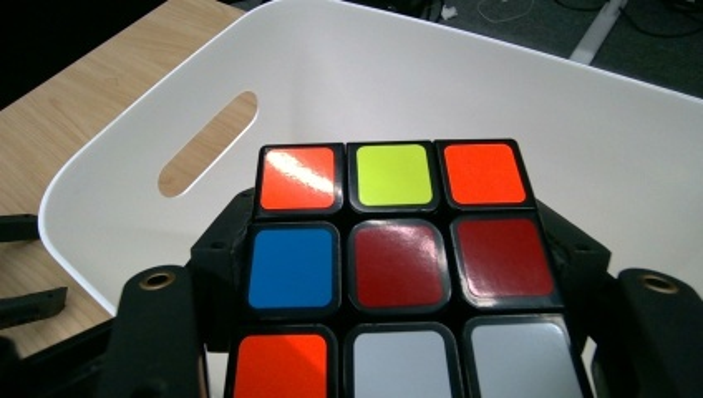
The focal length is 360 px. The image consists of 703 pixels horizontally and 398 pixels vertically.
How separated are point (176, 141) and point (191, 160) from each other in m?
0.16

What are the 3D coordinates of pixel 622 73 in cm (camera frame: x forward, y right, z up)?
(123.3, 94.3, 43.7)

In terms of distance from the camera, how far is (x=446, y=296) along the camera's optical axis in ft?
0.23

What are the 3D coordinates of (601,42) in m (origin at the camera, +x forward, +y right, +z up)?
(1.267, 0.892, 0.561)

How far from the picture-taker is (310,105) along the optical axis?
26.0 centimetres

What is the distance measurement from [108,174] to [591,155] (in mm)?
236

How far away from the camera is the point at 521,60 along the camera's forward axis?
169 mm

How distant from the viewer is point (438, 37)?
18.2cm

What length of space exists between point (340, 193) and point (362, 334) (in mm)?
32

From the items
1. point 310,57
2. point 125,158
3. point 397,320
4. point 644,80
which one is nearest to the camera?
point 397,320

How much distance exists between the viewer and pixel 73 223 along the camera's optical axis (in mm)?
149

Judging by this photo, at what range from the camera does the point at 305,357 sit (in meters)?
0.06

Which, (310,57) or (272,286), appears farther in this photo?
(310,57)

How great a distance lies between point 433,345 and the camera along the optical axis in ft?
0.20

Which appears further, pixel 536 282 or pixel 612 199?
pixel 612 199

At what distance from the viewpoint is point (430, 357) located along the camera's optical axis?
0.201 feet

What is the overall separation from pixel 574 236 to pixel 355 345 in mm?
52
